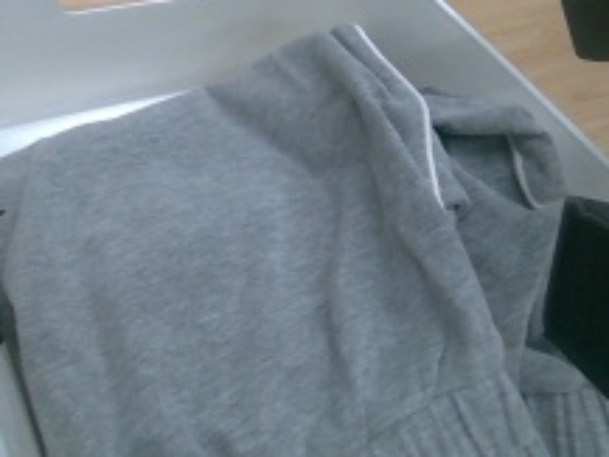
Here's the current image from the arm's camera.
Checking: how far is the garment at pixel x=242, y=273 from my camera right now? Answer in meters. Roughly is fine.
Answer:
Measured from the camera, the garment at pixel x=242, y=273 is 0.22 metres away.
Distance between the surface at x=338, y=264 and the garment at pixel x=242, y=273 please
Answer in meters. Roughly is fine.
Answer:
A straight line from the surface at x=338, y=264 to the garment at pixel x=242, y=273 would be 0.03 metres long.
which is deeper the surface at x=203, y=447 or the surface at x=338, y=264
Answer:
Of the surface at x=203, y=447 and the surface at x=338, y=264, the one with the larger depth is the surface at x=338, y=264.
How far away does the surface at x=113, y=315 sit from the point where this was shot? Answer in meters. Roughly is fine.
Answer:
The distance between the camera and the surface at x=113, y=315 comes out to 0.19 metres.
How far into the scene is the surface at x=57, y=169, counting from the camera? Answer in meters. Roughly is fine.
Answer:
Measured from the camera, the surface at x=57, y=169 is 0.23 metres away.
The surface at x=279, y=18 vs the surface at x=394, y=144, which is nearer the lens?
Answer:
Checking the surface at x=279, y=18 against the surface at x=394, y=144, the one with less depth is the surface at x=394, y=144.
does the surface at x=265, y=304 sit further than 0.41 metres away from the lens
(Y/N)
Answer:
N
